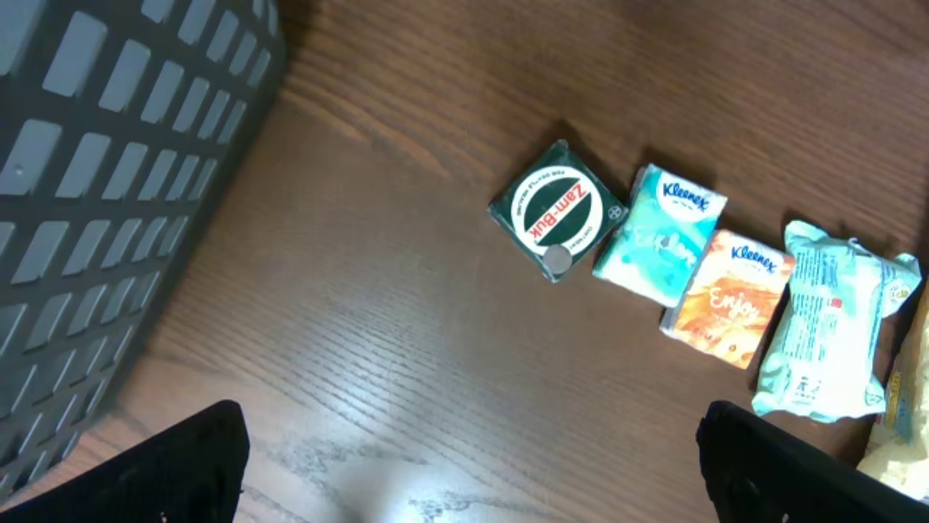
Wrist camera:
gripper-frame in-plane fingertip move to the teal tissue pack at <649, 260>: 10.8 centimeters right, then 5.0 centimeters down
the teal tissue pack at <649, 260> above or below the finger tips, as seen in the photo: above
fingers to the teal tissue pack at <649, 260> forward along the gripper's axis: 18.2 centimeters
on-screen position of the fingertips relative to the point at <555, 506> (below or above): above
